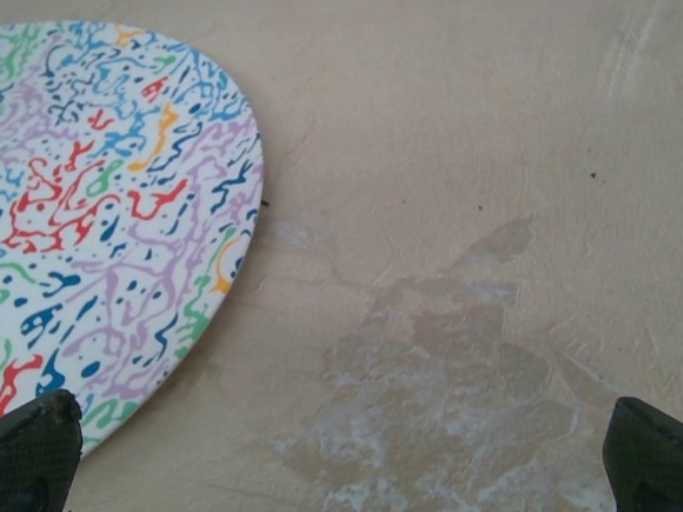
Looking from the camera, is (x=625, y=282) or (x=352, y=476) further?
(x=625, y=282)

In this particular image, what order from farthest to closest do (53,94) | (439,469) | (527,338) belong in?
(53,94) → (527,338) → (439,469)

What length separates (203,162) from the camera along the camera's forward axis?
215mm

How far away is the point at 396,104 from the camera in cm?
23.9

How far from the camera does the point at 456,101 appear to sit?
237 mm

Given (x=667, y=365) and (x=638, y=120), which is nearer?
(x=667, y=365)

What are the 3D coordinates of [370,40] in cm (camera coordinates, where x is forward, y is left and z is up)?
(26.9, -1.5, 10.8)

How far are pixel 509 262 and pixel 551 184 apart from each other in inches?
1.65

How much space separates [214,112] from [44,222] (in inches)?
3.15

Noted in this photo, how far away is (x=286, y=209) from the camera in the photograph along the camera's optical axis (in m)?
0.206

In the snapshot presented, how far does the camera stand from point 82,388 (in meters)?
0.161

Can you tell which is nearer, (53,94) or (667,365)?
(667,365)

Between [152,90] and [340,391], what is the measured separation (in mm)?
167

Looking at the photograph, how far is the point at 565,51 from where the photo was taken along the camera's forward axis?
0.832ft

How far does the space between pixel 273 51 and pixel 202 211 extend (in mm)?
112

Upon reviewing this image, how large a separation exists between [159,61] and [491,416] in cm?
21.3

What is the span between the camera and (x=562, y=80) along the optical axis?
0.241 meters

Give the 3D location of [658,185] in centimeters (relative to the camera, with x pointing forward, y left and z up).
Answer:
(20.2, -11.9, 2.6)

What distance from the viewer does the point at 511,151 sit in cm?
21.7

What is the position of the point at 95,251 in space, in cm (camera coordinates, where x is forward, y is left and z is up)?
(19.3, 8.8, 0.1)

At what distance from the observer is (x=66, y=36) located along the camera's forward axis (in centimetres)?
27.0

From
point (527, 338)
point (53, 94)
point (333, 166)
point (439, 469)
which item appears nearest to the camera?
point (439, 469)

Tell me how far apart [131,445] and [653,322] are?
0.529 feet
